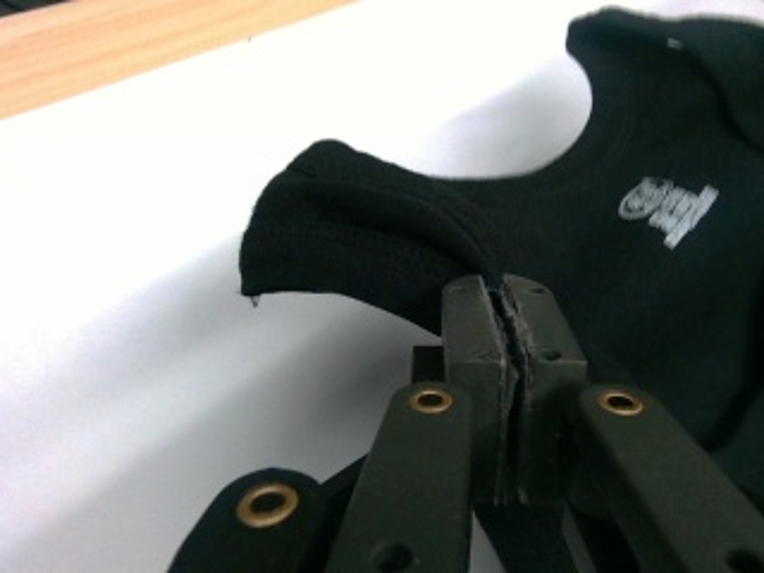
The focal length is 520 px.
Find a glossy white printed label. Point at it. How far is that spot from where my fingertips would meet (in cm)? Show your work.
Where the fingertips would meet: pixel (490, 321), depth: about 11.4 cm
Glossy white printed label: pixel (667, 208), depth: about 16.4 cm
Ahead = object depth - fingertip depth = 16.4 - 11.4 = 5.0 cm
Right of the fingertips: about 6.1 cm
Down from the fingertips: about -3.2 cm
Total distance = sqrt(ahead^2 + right^2 + down^2) = sqrt(5.0^2 + 6.1^2 + (-3.2)^2) = 8.5 cm
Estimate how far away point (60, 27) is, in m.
0.283
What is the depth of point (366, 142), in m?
0.256
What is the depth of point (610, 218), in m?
0.163
